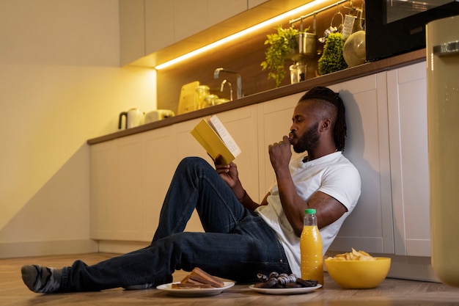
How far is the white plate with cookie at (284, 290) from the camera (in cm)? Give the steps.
Edge pixels: (248, 287), (321, 287)
Actual span ≈ 25.1 cm
Apparent span = 321 − 248 = 73 px
Focal length ≈ 650 px
Depth = focal length × actual span / apparent span = 650 × 25.1 / 73 = 223.5 cm
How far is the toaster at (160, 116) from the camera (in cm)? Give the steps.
Edge pixels: (143, 120), (173, 111)
Actual span ≈ 25.4 cm
Apparent span = √((173 − 143)² + (120 − 111)²) = 31 px
Depth = focal length × actual span / apparent span = 650 × 25.4 / 31 = 532.6 cm
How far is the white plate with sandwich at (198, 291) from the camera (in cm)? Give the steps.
Edge pixels: (156, 288), (233, 286)
Actual span ≈ 26.9 cm
Apparent span = √((233 − 156)² + (288 − 286)²) = 77 px
Depth = focal length × actual span / apparent span = 650 × 26.9 / 77 = 227.1 cm
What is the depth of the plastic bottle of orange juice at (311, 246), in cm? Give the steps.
Edge pixels: (310, 208), (312, 280)
Actual span ≈ 26.3 cm
Apparent span = √((312 − 310)² + (280 − 208)²) = 72 px
Depth = focal length × actual span / apparent span = 650 × 26.3 / 72 = 237.4 cm
